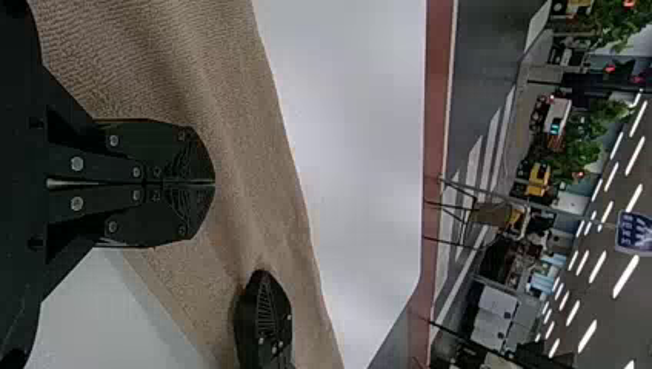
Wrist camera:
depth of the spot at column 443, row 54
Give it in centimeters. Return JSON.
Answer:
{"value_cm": 278.5}
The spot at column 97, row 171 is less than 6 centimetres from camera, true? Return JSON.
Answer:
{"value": false}
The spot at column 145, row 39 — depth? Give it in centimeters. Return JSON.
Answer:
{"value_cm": 18.8}
